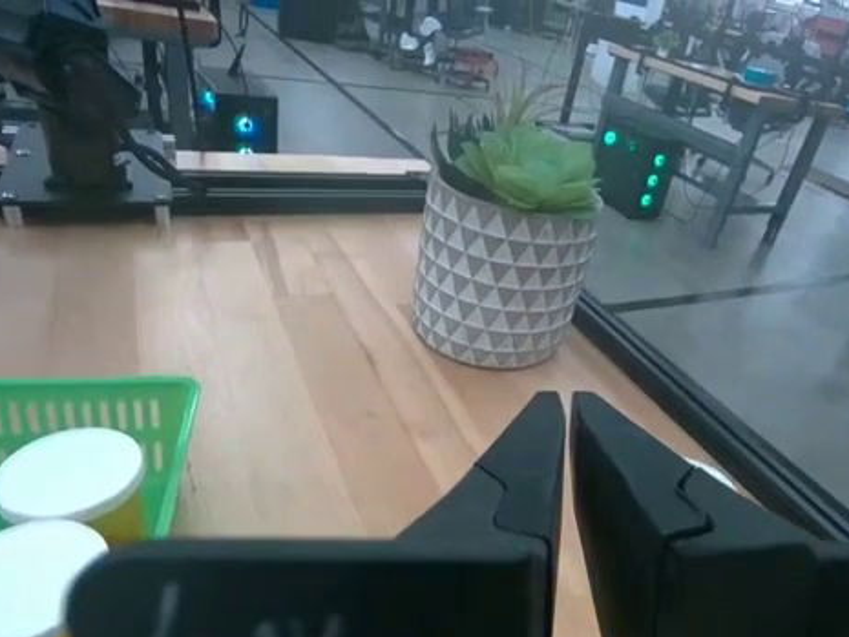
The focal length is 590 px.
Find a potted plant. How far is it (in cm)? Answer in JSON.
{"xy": [506, 238], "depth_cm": 39.7}
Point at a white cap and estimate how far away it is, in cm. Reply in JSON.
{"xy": [68, 477], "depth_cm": 21.9}
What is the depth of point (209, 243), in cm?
52.8
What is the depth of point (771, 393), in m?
2.315
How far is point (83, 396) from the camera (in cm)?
27.2
